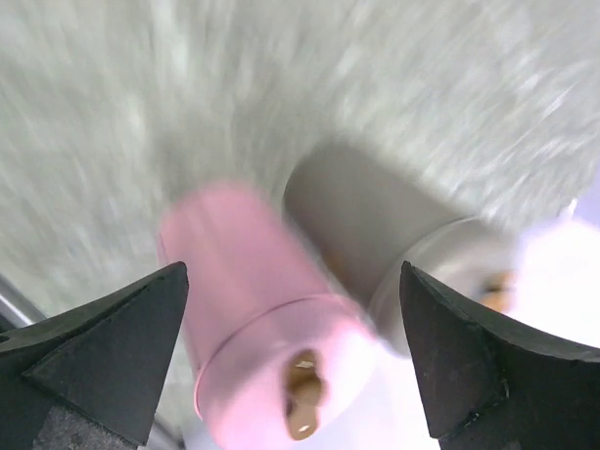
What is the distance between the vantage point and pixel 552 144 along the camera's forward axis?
49.3 centimetres

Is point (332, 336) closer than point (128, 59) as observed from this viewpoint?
Yes

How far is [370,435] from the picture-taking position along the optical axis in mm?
465

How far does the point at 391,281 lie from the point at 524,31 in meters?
0.309

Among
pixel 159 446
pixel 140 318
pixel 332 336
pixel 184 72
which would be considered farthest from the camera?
pixel 159 446

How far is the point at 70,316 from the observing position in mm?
93

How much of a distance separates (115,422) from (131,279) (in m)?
0.243

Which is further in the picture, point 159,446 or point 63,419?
point 159,446

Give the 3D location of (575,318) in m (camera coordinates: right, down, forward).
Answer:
(0.380, 0.129, 0.521)

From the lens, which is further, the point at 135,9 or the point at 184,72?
the point at 184,72

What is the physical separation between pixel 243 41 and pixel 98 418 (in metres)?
0.240

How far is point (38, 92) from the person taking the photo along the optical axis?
22.4 centimetres

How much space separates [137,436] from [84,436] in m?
0.028

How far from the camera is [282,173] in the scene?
12.97 inches

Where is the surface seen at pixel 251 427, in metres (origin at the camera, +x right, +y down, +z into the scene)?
(-0.027, 0.110, 0.208)

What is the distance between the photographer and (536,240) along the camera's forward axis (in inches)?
24.50

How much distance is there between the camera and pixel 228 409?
19.2 centimetres

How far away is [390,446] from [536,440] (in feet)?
1.498

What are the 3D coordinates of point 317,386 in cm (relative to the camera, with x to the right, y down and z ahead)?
(0.9, 8.5, 20.1)

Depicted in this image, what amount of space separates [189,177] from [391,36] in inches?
7.69

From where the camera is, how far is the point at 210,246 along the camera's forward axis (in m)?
0.260

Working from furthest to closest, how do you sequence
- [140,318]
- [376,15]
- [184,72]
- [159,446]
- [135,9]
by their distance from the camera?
[159,446], [376,15], [184,72], [135,9], [140,318]

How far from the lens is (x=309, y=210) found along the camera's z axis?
305 millimetres
